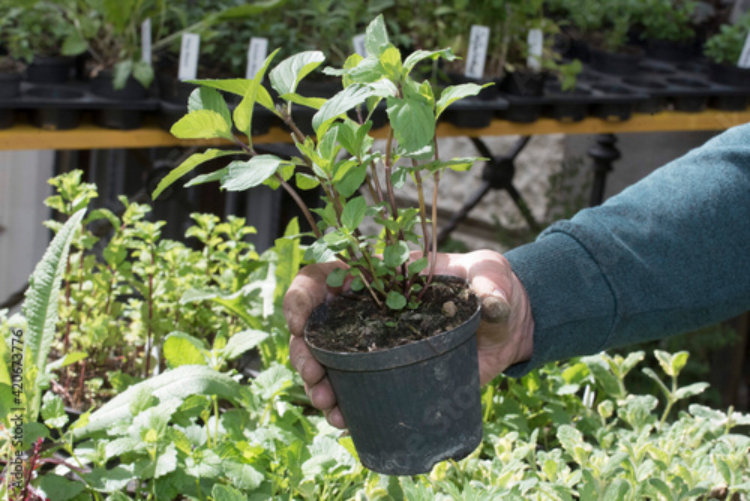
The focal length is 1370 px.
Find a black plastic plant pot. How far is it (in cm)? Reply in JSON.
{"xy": [410, 399], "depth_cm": 88.5}
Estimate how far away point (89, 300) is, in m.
1.208
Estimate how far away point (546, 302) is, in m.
1.048
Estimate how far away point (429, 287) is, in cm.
94.7
